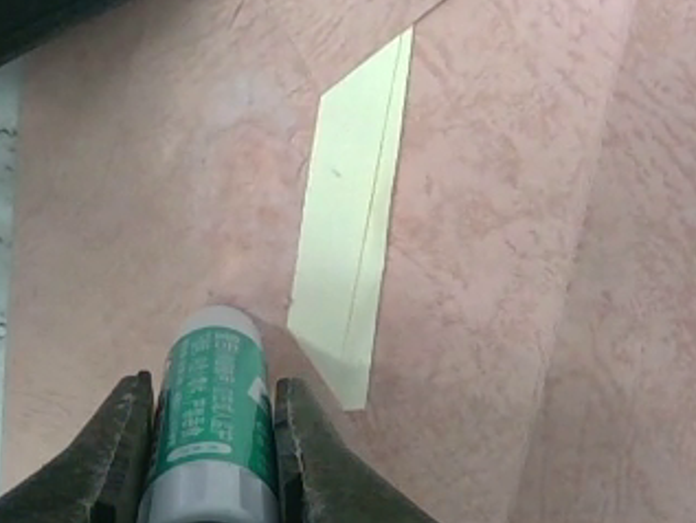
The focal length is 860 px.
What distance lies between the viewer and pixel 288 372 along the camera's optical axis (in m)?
0.173

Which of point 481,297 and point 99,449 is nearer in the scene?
point 99,449

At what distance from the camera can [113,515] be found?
0.091 metres

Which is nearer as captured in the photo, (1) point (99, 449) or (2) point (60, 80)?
(1) point (99, 449)

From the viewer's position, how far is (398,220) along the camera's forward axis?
0.164m

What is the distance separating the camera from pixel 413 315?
16.8cm

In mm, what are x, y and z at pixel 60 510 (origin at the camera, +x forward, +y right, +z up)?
(85, -30, -26)

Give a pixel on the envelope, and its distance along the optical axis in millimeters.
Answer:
[648,194], 158 millimeters

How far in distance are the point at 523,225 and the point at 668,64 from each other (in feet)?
0.118

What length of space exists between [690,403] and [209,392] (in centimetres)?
9.2

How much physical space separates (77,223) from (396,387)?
0.237ft

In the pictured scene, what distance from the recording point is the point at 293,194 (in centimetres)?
16.4

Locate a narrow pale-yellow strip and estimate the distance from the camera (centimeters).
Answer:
(352, 216), 16.4 centimeters

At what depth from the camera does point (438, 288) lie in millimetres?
166

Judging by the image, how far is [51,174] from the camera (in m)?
0.170

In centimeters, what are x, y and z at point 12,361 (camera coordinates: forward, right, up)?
(18.2, -7.4, -2.2)

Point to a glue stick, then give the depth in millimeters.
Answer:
[209, 436], 118 millimeters

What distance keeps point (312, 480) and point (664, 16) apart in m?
0.102

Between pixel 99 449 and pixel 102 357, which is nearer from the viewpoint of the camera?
pixel 99 449

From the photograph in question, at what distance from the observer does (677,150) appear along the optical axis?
0.511 ft
